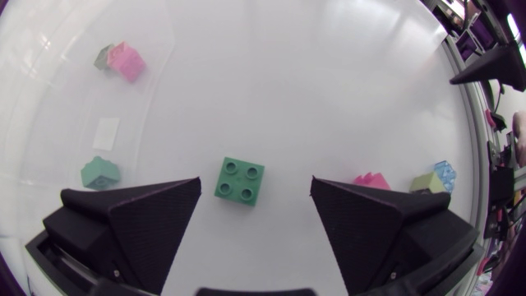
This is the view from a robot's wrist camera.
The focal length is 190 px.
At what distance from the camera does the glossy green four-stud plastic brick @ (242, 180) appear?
13.3 centimetres

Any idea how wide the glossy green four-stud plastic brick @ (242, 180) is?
3.1 centimetres

